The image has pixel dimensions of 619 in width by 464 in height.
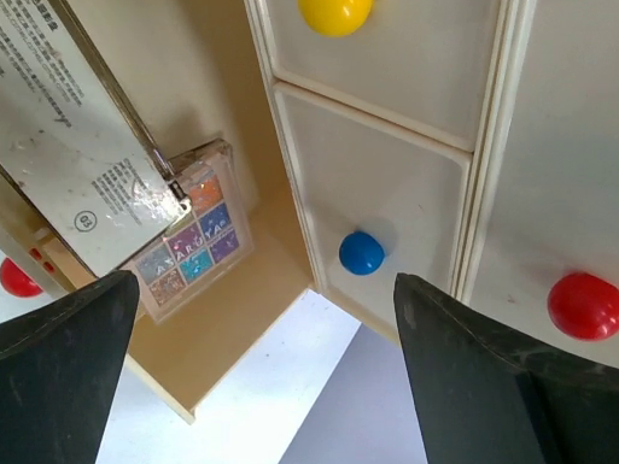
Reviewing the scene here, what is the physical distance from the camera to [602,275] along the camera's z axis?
13.3 centimetres

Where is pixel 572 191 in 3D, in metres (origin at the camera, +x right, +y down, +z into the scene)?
(0.065, -0.010, 0.120)

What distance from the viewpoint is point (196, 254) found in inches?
9.91

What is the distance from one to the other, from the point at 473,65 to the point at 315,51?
2.01 inches

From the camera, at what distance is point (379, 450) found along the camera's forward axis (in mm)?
637

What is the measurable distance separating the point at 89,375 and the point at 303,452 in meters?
0.625

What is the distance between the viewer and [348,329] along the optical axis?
0.616 meters

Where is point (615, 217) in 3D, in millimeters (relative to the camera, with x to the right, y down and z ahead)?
(74, -4, 118)

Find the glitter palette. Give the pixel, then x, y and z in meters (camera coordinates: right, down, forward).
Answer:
(192, 245), at (-0.062, 0.007, 0.246)

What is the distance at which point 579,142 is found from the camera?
0.110m

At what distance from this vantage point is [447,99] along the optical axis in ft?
0.408

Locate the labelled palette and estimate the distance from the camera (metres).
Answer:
(36, 98), 0.155 metres

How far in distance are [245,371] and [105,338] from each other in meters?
0.336

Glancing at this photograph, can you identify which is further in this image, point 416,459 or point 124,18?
point 416,459

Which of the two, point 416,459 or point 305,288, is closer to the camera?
point 305,288

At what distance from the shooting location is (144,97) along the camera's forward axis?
219 mm

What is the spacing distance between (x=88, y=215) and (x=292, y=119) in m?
0.087

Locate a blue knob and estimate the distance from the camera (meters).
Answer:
[361,252], 0.201 meters

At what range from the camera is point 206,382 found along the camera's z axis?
9.96 inches

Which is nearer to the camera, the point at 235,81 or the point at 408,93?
the point at 408,93
